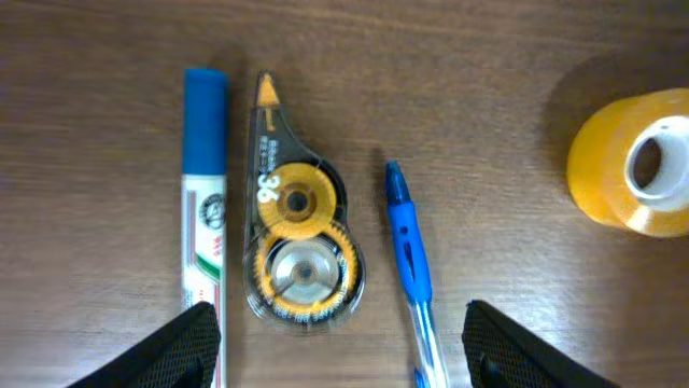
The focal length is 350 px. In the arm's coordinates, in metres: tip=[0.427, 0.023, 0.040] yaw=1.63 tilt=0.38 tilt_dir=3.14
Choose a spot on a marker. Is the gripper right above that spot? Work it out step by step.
Marker: pixel (205, 216)
Spot straight below the gripper: (339, 271)
Offset right in the picture ≈ -0.051 m
Offset up in the picture ≈ 0.022 m
Picture right, in the arm's axes = (cos(yaw), sin(yaw)) = (cos(1.63), sin(1.63)) = (-0.059, 0.998)
Picture up, in the arm's axes = (-sin(yaw), cos(yaw)) = (-0.998, -0.059)
Move = offset right · picture right + offset up · picture up = -0.051 · (-0.059, 0.998) + 0.022 · (-0.998, -0.059) = (-0.019, -0.052) m
New position = tip + move = (0.427, 0.023) + (-0.019, -0.052) = (0.408, -0.029) m
Length of the move = √((-0.019)² + (-0.052)²) = 0.055 m
Lined up (within 0.02 m)? 0.055 ≥ 0.02, so no
